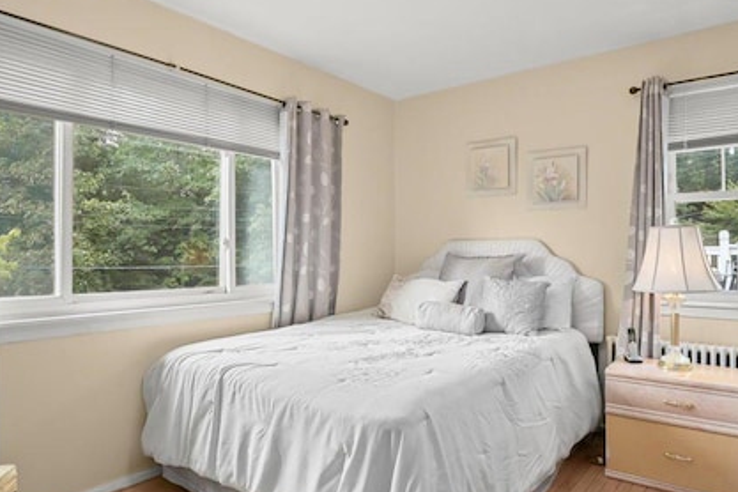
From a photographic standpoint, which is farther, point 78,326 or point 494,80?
point 494,80

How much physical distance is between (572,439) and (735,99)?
7.04 feet

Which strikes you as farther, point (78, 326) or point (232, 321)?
point (232, 321)

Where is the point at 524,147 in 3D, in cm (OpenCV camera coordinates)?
(115, -72, 358)

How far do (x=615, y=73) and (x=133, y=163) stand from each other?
2991 millimetres

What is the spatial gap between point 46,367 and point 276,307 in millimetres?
1286

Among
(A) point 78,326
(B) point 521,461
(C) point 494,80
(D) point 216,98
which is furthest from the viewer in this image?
(C) point 494,80

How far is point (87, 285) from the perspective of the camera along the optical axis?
2600mm

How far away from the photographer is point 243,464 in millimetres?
2048

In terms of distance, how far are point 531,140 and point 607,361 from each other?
1594mm

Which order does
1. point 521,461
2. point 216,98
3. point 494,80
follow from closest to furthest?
point 521,461, point 216,98, point 494,80

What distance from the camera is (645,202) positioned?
291cm

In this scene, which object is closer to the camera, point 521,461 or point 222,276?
point 521,461

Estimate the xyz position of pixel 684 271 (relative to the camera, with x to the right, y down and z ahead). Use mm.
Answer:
(1611, 130, 2468)

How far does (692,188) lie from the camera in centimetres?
298

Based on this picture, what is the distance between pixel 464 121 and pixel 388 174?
805 mm

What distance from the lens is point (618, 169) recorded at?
3148 millimetres

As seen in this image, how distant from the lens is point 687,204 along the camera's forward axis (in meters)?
3.02

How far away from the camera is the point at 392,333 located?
2911 millimetres

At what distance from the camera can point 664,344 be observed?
2.87 m

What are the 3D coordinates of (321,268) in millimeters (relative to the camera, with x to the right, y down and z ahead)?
(-324, 154, 3527)

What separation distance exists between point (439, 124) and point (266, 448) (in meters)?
2.95

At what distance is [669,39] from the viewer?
296 centimetres
